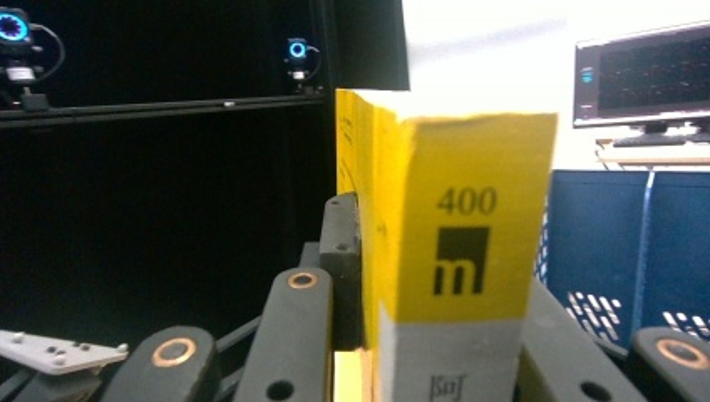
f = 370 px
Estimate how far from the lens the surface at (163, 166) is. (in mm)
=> 1186 millimeters
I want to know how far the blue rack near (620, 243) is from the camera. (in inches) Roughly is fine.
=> 14 inches
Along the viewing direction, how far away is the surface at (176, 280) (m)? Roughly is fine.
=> 1.25 meters
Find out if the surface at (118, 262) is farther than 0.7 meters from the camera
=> yes
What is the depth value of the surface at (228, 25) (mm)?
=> 1342 millimeters
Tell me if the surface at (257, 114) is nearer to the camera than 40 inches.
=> no
